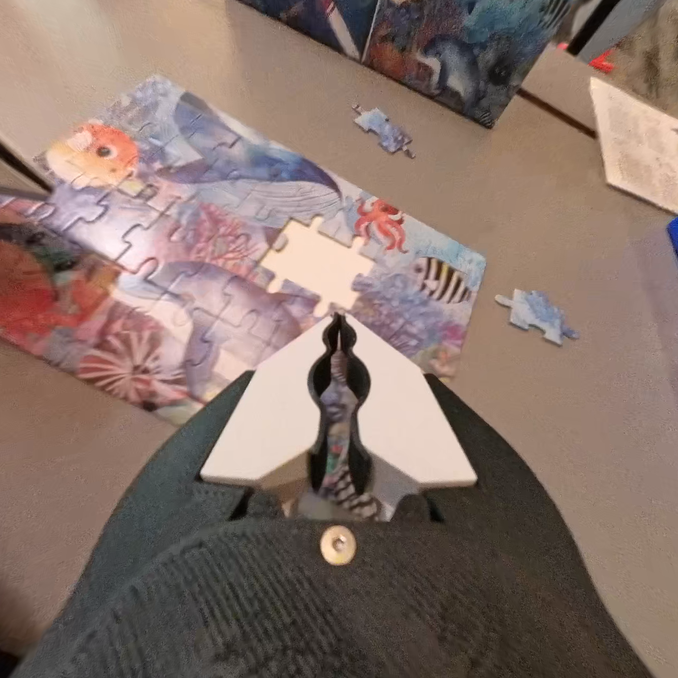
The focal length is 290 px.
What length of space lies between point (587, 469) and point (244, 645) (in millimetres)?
246

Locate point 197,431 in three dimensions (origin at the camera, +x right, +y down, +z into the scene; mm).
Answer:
(-36, 24, 75)

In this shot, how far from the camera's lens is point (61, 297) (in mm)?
162

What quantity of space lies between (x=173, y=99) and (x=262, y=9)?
0.161 m

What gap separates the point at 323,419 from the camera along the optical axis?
79 millimetres

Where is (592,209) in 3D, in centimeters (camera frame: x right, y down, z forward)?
(26.4, -13.5, 30.7)

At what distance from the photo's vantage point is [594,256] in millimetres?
280

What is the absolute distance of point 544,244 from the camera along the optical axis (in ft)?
0.885

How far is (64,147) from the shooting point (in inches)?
7.65

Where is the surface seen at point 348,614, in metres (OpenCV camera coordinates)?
(0.001, 0.040, 0.042)

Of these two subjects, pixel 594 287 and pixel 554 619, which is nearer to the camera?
pixel 554 619

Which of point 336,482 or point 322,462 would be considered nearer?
point 322,462

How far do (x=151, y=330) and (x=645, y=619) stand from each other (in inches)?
13.18

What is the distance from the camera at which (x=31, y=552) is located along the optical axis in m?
0.124

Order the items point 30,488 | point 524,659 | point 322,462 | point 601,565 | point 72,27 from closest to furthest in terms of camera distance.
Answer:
point 524,659 < point 322,462 < point 30,488 < point 601,565 < point 72,27

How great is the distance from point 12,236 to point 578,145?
52.4 cm

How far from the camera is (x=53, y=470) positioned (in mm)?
135

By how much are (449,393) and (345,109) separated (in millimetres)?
295

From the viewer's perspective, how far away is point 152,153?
20.8 centimetres

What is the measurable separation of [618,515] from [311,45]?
0.471m

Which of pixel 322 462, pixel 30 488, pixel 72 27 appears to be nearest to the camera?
pixel 322 462

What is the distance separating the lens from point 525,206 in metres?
0.283
